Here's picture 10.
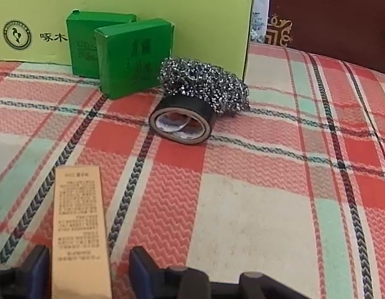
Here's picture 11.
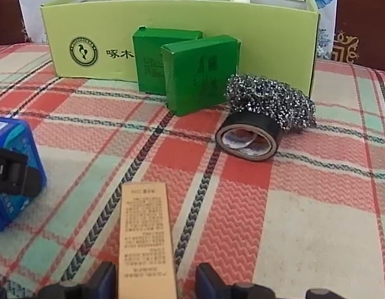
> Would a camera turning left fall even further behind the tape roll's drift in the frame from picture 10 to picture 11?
yes
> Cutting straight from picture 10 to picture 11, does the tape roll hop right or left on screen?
right
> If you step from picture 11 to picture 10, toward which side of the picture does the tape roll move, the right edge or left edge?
left edge
